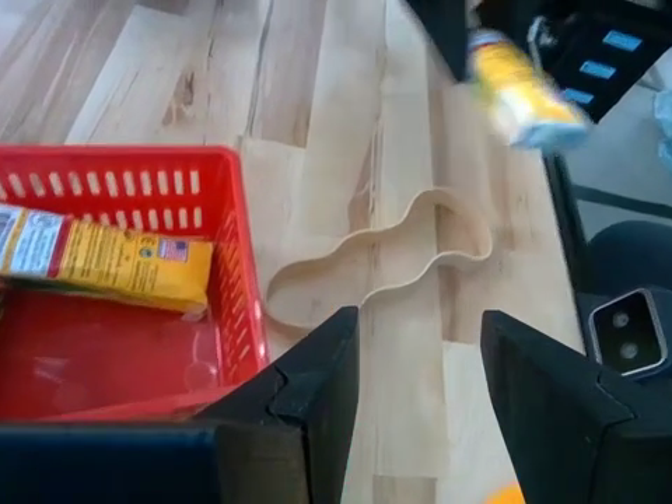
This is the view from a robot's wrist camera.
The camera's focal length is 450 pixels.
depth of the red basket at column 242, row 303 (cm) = 19
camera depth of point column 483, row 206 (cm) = 30
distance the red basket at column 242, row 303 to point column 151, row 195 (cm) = 8
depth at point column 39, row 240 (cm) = 19
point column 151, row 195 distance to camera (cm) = 22
